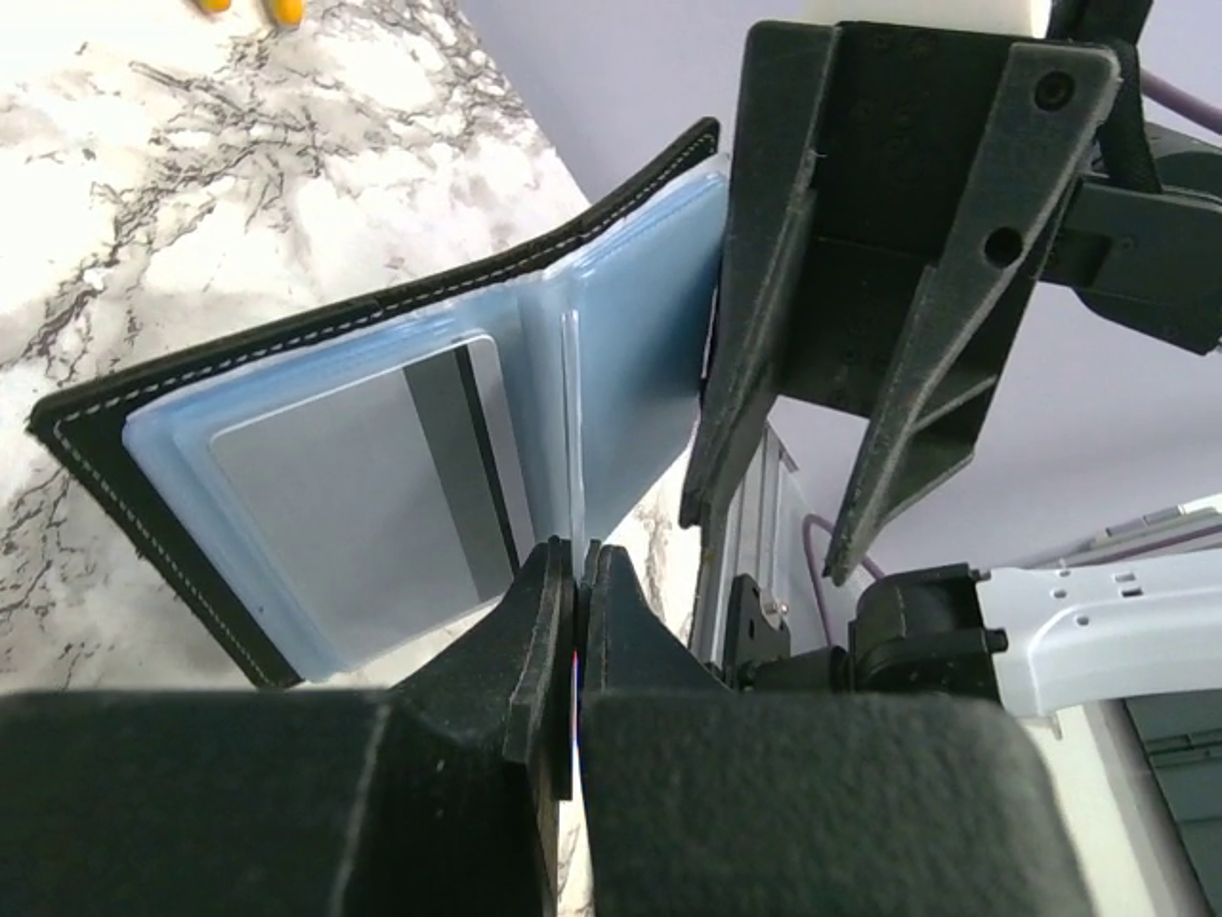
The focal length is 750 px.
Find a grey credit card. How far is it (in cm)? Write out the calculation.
Pixel: (379, 488)
Opposite edges: (268, 557), (518, 457)
Apparent size = sqrt((518 - 268)^2 + (557 - 457)^2) = 269 px
Actual size ≈ 5.3 cm
Distance = focal length * actual size / apparent size = 750 * 5.3 / 269 = 14.8 cm
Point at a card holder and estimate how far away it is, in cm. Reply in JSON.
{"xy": [562, 344], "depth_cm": 14.9}
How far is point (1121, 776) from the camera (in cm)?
215.3
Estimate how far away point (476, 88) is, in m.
0.473
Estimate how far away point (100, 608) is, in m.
0.187
